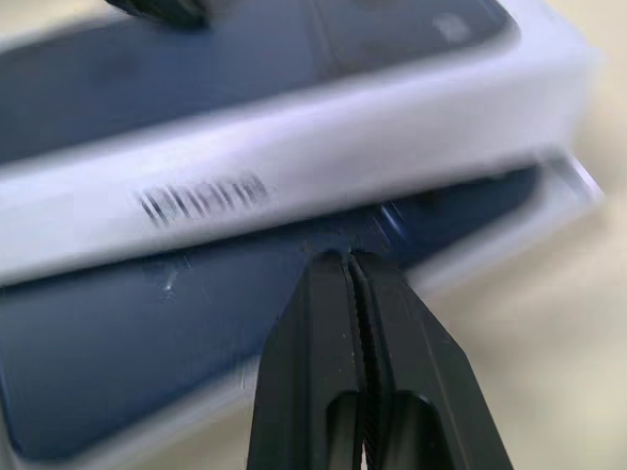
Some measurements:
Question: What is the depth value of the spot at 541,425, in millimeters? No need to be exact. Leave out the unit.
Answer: 100

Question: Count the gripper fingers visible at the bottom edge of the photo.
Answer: There are two gripper fingers.

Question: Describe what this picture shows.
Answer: A black gripper is in front of stacked white box-like objects with dark blue tops on a pale, blurry surface.

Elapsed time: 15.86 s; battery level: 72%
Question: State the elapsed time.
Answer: 15.86 s

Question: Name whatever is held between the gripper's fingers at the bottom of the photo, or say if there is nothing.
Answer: Nothing visible

